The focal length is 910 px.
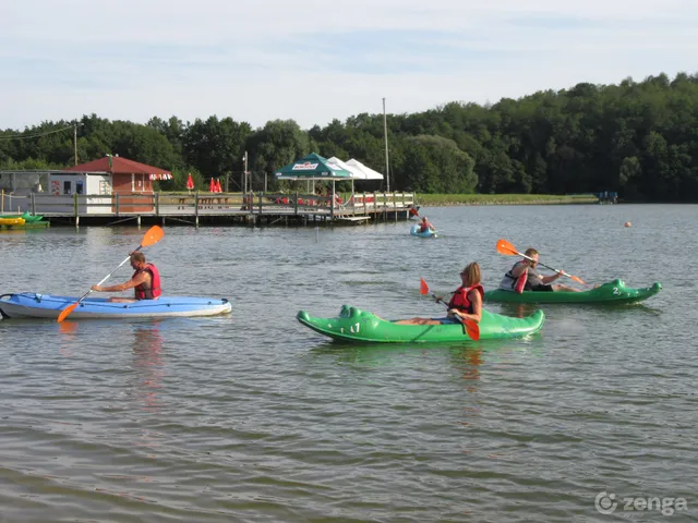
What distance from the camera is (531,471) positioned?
7.97 meters

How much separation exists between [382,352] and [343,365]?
85 centimetres

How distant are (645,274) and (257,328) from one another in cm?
1356

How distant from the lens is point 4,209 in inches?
1762

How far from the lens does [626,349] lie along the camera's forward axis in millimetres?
13547

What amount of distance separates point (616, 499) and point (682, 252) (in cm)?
2700

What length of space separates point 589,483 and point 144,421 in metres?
4.49

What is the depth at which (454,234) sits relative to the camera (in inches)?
1754

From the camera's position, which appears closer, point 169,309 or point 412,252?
point 169,309

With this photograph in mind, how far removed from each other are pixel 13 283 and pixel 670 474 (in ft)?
55.5

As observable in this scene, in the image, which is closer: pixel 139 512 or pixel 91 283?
pixel 139 512

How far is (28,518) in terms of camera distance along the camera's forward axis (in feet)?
22.5

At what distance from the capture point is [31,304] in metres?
15.1

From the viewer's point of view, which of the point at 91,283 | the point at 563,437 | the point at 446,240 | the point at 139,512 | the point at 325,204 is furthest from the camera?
the point at 325,204

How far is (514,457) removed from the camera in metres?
8.33

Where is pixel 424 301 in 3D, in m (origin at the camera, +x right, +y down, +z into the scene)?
(1.58, 0.83, 18.89)

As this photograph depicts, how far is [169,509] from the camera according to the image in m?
7.03

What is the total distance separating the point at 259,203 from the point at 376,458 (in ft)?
127

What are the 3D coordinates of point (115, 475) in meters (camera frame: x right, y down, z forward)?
(-2.00, 1.83, 7.74)

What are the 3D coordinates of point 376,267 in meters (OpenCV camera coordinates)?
(0.81, 0.17, 26.33)

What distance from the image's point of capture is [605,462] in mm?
8188

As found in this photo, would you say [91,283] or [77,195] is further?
[77,195]

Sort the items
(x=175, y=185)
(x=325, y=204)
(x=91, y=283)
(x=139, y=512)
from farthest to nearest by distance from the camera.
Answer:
1. (x=175, y=185)
2. (x=325, y=204)
3. (x=91, y=283)
4. (x=139, y=512)
